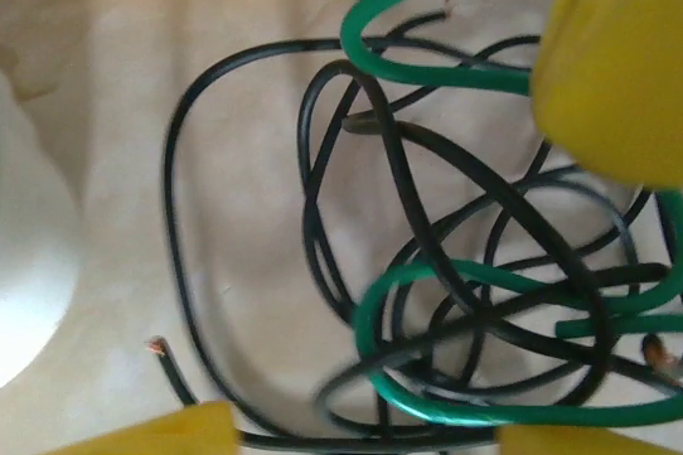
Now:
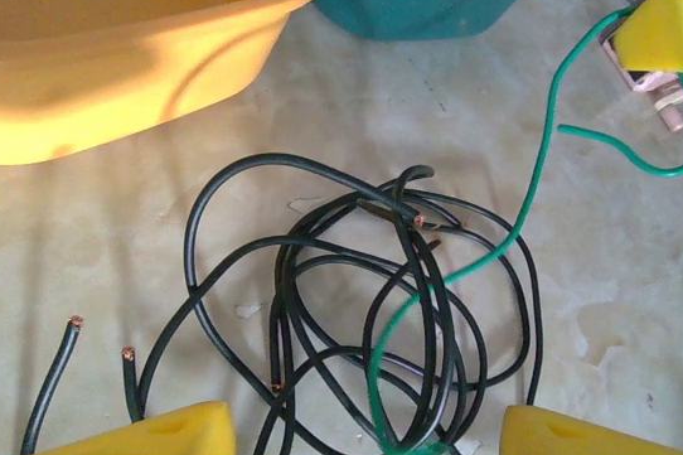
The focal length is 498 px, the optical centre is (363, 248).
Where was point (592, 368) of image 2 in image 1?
out of view
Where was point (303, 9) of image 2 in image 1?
out of view
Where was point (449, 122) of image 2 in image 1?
out of view
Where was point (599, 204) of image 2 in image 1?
out of view
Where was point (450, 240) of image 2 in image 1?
hidden
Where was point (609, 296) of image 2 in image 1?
out of view
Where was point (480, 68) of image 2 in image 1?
out of view
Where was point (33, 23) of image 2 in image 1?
out of view
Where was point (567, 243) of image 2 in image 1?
out of view
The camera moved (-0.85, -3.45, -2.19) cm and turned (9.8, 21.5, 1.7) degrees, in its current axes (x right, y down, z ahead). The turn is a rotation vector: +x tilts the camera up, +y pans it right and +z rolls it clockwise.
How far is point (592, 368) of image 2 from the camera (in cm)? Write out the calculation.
Match in image 1: out of view, so can't triangulate
Depth by eye ≈ 23.8 cm
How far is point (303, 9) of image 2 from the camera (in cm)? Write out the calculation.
Match in image 1: out of view, so can't triangulate
Depth by eye ≈ 25.8 cm
